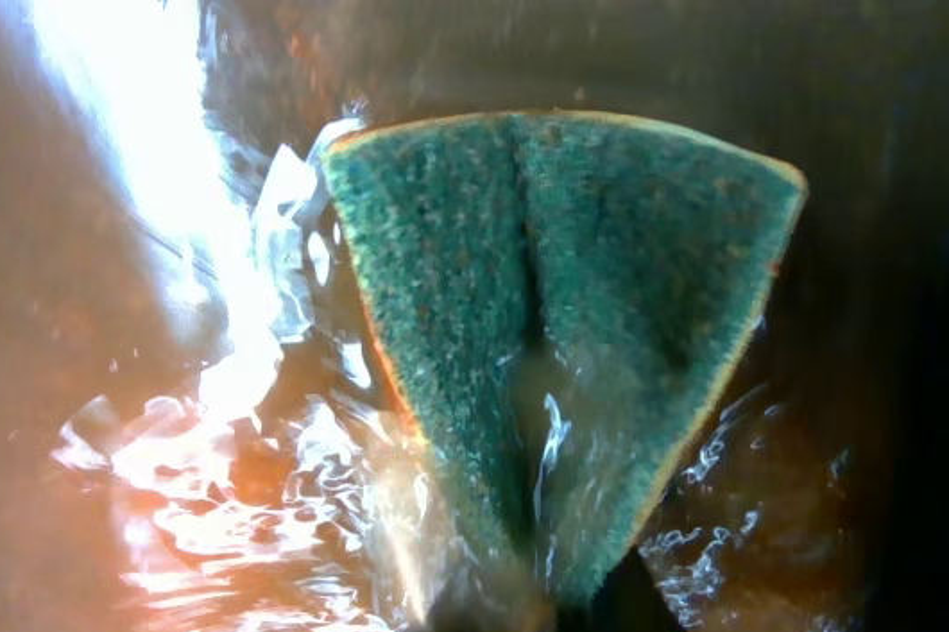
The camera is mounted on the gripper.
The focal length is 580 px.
### To get the tool pointing straight at the green sponge at column 550, row 285, which way do I go and by how much? Answer in meters. No need to be exact. Format: JSON Positive means right and down.
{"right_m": 0.00, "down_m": -0.04}

### Tell me the along-axis distance from the gripper's tips to the green sponge at column 550, row 285. Answer in meters. No need to be exact. Format: JSON
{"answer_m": 0.01}

